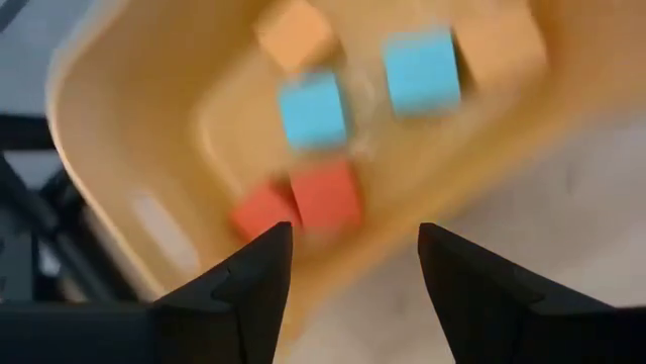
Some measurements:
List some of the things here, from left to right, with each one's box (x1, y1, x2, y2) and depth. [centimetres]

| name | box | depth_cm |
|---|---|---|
| yellow plastic bin | [48, 0, 646, 340] | 17.7 |
| orange cube | [231, 183, 301, 243] | 16.8 |
| orange cube | [256, 0, 337, 74] | 15.5 |
| blue cube | [280, 72, 347, 149] | 15.5 |
| orange cube | [291, 158, 362, 233] | 15.9 |
| blue cube | [384, 29, 460, 116] | 14.5 |
| orange cube | [454, 3, 547, 90] | 13.8 |

